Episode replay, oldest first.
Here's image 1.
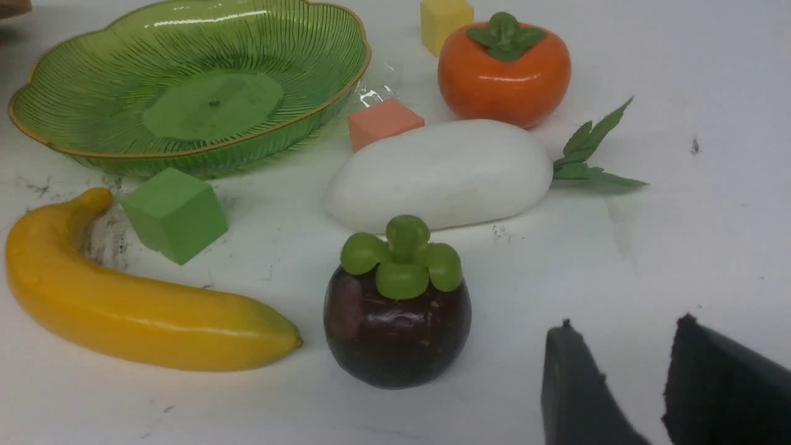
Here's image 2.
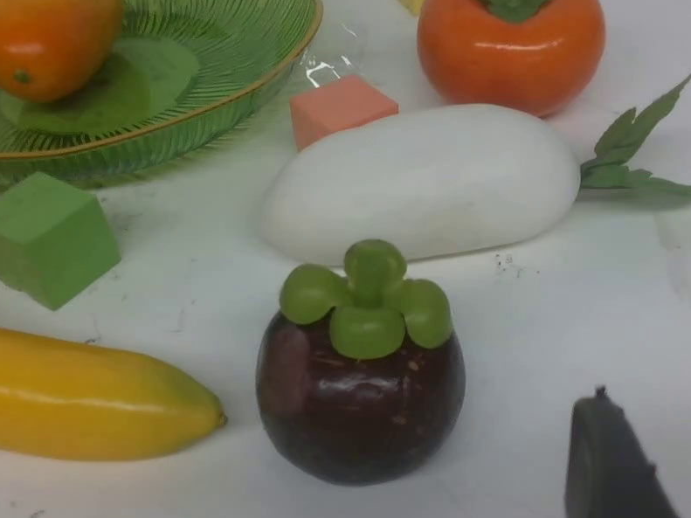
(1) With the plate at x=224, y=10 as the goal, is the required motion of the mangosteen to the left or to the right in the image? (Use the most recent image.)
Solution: Left.
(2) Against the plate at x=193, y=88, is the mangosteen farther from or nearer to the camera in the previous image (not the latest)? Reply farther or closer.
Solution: Closer.
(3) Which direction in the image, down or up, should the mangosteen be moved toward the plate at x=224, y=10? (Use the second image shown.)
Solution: Up.
